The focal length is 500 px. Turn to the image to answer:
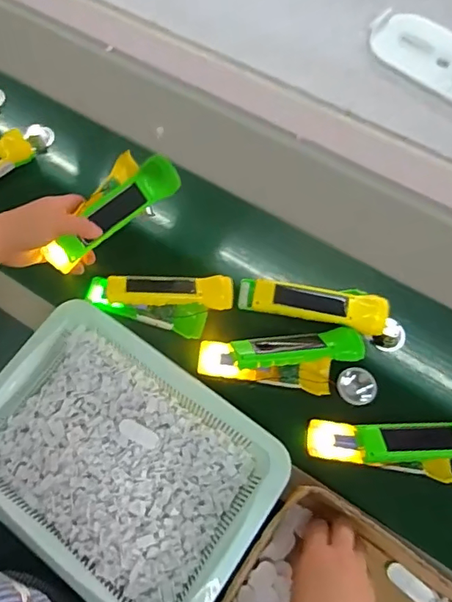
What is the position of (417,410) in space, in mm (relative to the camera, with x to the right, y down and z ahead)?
(233, 135, 671)

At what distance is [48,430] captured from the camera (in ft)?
1.896

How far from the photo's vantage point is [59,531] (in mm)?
524

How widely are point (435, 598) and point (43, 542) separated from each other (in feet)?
1.406

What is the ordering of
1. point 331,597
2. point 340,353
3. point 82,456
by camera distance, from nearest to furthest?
1. point 331,597
2. point 82,456
3. point 340,353

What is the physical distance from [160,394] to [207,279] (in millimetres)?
172

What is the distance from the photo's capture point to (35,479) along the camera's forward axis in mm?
557

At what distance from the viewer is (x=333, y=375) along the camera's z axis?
673mm

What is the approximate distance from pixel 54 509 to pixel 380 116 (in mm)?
537

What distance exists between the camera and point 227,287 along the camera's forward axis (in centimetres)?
67.8

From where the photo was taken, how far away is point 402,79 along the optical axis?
138 mm

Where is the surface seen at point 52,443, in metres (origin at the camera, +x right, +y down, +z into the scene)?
(-0.207, 0.166, 0.572)

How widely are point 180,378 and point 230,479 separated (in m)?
0.130

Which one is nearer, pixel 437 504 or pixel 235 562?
pixel 235 562

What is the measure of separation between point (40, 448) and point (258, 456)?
254 millimetres

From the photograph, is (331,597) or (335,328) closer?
(331,597)

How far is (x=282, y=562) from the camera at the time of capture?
0.580 m

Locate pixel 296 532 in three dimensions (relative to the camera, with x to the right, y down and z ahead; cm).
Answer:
(7.4, 26.2, 59.5)

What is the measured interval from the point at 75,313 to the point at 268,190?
0.453 m

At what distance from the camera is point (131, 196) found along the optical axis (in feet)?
1.904

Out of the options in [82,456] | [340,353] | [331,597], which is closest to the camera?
[331,597]

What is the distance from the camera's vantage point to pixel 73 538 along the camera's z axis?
1.710 ft

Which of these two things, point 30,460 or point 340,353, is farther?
point 340,353
